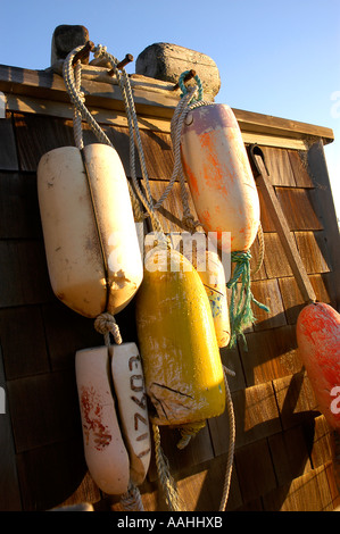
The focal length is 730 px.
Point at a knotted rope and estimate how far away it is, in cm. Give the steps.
Location: (138, 140)
Edge pixels: (104, 47), (163, 242)
Span in pixels = √((163 - 104)² + (242 - 47)²) = 204 px
Physical span ≈ 40.3 cm
Depth = focal length × physical span / span in pixels = 730 × 40.3 / 204 = 144.2 cm
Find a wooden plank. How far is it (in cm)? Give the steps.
Location: (143, 122)
Edge pixels: (7, 101), (307, 144)
Span in pixels = √((307 - 7)² + (144 - 101)²) = 303 px
Physical span ≈ 61.8 cm
Depth = focal length × physical span / span in pixels = 730 × 61.8 / 303 = 148.9 cm
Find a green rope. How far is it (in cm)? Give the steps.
Location: (241, 297)
Edge pixels: (242, 252), (246, 348)
Span in pixels = √((246 - 242)² + (348 - 252)²) = 96 px
Physical span ≈ 19.4 cm
Depth = focal length × physical span / span in pixels = 730 × 19.4 / 96 = 147.5 cm
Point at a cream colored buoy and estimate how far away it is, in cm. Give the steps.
Location: (88, 230)
Edge pixels: (74, 148), (101, 311)
Span in pixels = √((101 - 74)² + (311 - 148)²) = 165 px
Physical span ≈ 28.1 cm
Depth = focal length × physical span / span in pixels = 730 × 28.1 / 165 = 124.3 cm
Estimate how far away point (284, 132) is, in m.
1.891
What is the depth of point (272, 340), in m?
1.659
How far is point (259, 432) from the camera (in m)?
1.549
